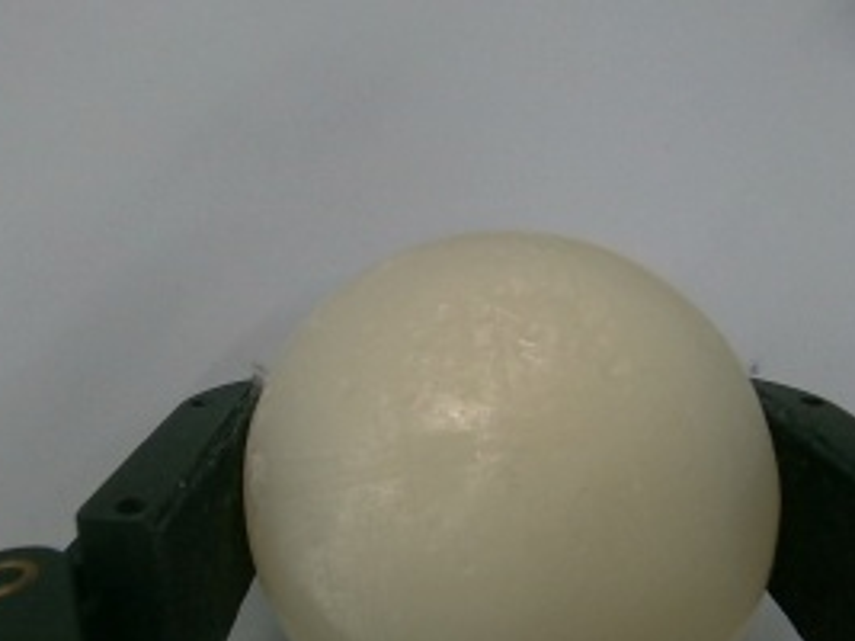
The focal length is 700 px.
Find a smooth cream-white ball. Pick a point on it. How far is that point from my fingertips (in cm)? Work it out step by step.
Where the fingertips would meet: pixel (485, 431), depth ≈ 11.4 cm
Smooth cream-white ball: pixel (513, 488), depth ≈ 7.1 cm
Forward = object depth − fingertip depth = 7.1 − 11.4 = -4.3 cm
Right of the fingertips ≈ -0.1 cm
Down from the fingertips ≈ 0.3 cm
Total distance = √(forward² + right² + down²) = √((-4.3)² + (-0.1)² + 0.3²) = 4.3 cm
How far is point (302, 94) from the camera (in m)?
0.146
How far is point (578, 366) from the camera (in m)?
0.075
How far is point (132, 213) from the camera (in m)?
0.137
